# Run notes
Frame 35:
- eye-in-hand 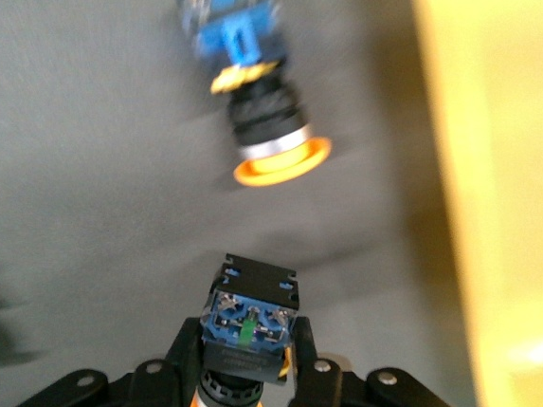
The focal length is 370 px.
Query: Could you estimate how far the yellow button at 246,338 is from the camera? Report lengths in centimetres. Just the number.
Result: 13.9
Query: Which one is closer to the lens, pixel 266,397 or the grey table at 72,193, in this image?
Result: grey table at 72,193
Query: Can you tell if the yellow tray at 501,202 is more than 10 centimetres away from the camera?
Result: Yes
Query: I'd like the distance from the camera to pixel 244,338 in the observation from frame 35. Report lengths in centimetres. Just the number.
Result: 13.9
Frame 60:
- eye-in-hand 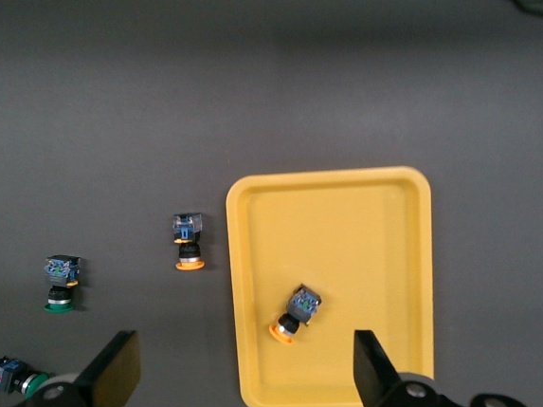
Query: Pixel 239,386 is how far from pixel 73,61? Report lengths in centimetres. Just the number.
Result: 52.7
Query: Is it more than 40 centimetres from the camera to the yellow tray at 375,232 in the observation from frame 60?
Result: Yes
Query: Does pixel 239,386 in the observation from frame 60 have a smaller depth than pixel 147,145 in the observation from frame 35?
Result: No
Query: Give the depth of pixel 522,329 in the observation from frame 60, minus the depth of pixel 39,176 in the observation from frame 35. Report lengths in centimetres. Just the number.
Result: 35.0
